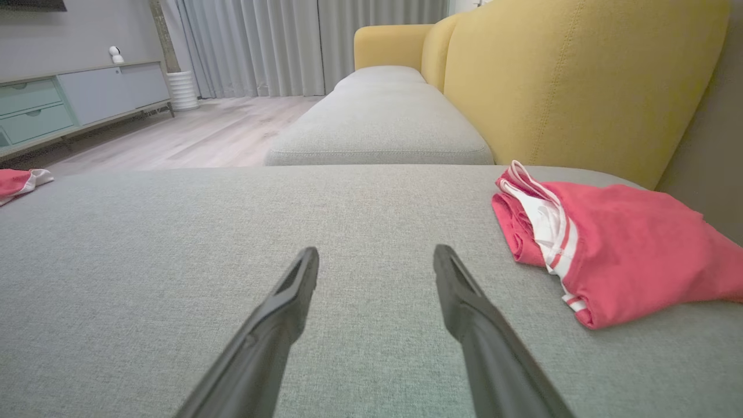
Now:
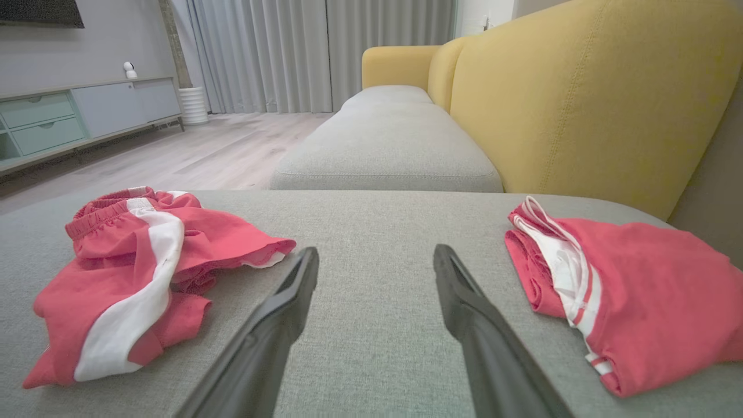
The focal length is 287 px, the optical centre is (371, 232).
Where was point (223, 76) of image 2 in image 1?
[211, 60]
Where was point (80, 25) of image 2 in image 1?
[62, 9]
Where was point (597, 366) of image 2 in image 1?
[572, 304]
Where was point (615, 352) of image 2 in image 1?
[588, 291]
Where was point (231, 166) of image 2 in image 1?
[224, 151]
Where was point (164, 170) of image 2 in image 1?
[156, 157]
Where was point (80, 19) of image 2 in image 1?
[62, 2]
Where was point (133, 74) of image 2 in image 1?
[120, 59]
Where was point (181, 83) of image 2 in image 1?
[169, 68]
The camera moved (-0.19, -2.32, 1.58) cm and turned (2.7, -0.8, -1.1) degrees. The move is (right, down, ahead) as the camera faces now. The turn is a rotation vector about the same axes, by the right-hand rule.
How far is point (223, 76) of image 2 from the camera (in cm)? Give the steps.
Match in image 1: (211, 60)
Lens distortion: small
Corrected for the turn = (211, 60) rotated by (-2.7, 0.8, 1.1) degrees = (223, 76)
Parallax in x = 223 − 223 = 0 px, too small to triangulate
Estimated depth ≈ 349.5 cm
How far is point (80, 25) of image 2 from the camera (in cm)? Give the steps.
Match in image 1: (62, 9)
Lens distortion: too large to triangulate
Estimated depth ≈ 196.2 cm
